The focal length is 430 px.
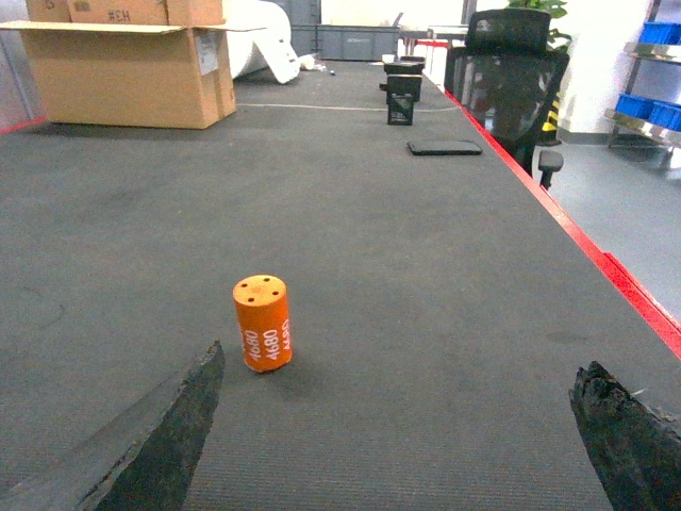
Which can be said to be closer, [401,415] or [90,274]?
[401,415]

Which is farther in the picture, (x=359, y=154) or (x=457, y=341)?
(x=359, y=154)

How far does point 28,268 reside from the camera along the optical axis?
21.21 inches

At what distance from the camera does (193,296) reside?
0.494m

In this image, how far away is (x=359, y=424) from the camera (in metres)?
0.348

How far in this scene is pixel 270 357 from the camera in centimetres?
38.3

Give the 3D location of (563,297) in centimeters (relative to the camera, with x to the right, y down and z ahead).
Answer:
(25.6, 3.9, 50.9)

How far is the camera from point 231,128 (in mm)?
1184

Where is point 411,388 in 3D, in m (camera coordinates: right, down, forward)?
(0.056, 0.110, 0.381)

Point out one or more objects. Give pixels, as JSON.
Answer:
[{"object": "black office chair", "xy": [511, 75]}]

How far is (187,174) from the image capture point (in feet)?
2.818

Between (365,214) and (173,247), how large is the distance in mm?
299

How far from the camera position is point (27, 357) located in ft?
1.327

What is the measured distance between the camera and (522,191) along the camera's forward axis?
818mm

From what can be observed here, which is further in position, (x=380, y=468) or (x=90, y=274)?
(x=90, y=274)

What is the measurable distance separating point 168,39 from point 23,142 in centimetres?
43.0

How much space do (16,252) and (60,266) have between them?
0.281 feet

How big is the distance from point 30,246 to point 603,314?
0.742m
